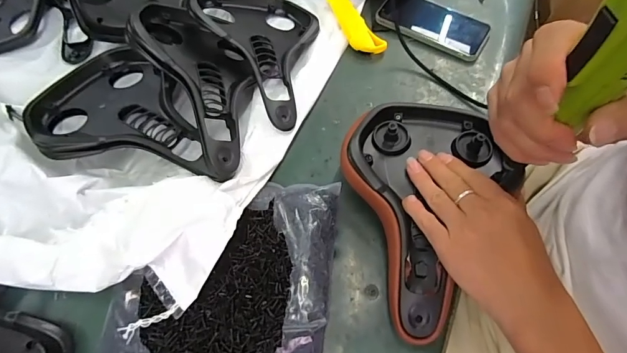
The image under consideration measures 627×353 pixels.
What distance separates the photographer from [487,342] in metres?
0.434

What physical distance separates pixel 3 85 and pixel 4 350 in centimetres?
33.6

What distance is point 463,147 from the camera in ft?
1.309

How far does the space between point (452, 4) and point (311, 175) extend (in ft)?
1.204

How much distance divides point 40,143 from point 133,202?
116 mm

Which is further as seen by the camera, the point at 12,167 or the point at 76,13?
the point at 76,13

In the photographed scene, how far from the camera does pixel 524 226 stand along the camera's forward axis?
314 millimetres

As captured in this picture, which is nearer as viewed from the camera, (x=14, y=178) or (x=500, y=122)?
(x=500, y=122)

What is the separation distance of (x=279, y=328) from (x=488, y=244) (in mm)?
208

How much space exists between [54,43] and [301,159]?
1.308 feet

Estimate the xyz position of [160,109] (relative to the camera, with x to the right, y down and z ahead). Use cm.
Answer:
(-18.4, -8.1, 45.6)

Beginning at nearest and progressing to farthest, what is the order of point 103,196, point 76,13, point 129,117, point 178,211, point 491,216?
point 491,216 → point 178,211 → point 103,196 → point 129,117 → point 76,13

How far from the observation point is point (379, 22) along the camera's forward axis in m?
0.551

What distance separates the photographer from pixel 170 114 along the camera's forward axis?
0.450 meters

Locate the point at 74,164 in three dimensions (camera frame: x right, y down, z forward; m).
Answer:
(-0.274, -0.014, 0.442)

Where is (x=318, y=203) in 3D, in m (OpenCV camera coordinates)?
(0.007, 0.030, 0.414)

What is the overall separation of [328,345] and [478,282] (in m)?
0.161

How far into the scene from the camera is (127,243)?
0.358 metres

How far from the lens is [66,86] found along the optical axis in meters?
0.475

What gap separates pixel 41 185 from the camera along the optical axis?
0.394 metres

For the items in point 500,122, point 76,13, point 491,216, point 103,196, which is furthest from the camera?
point 76,13

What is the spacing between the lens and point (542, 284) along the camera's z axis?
0.297m
